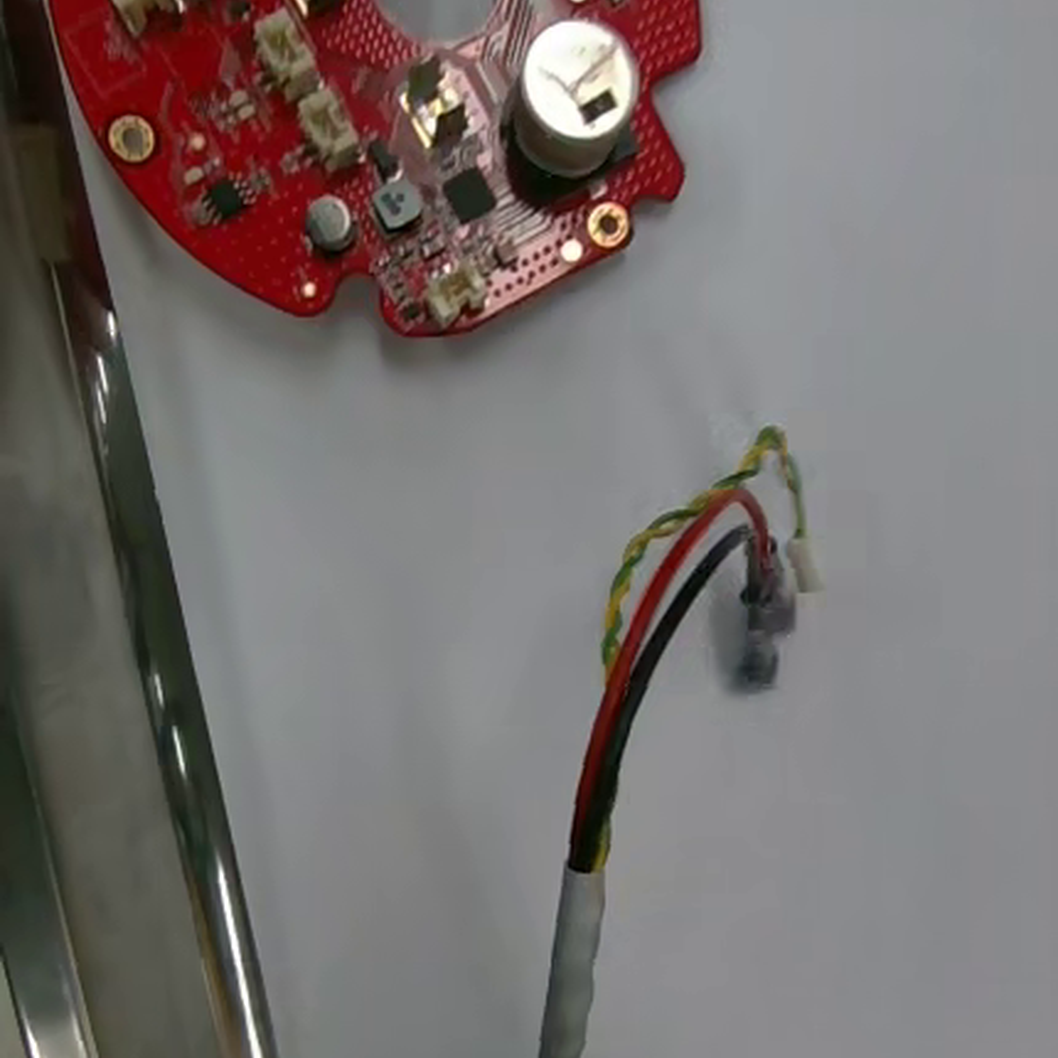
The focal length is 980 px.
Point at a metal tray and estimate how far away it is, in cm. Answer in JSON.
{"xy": [124, 928], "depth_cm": 15.9}
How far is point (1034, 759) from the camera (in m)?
0.170
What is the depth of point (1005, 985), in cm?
17.9
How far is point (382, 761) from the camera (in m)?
0.170
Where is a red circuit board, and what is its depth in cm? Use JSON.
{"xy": [202, 92], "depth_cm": 13.5}
